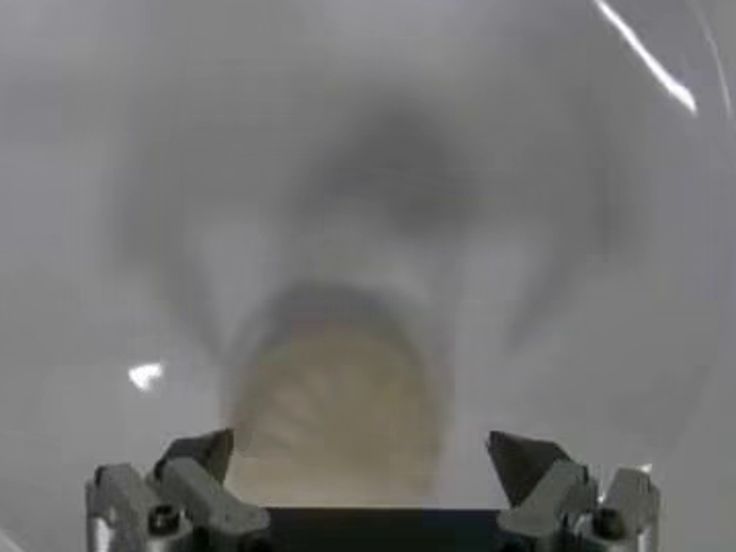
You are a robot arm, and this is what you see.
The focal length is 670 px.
What distance is the spot at (413,470) from the camera at? In centimeters, please.
26.5 centimetres
What distance is the spot at (734,429) from the camera at? In centimeters, please.
29.6 centimetres
What distance is the spot at (474,434) from the camera at? In centimeters, please.
27.5 centimetres
What distance is the spot at (208,310) from the camera at? In centimeters, please.
25.4 centimetres
What distance is the spot at (66,511) from the camera at? In centimeters, please.
24.0 centimetres
What distance is the spot at (663,60) from the camera at? In centimeters, please.
25.8 centimetres
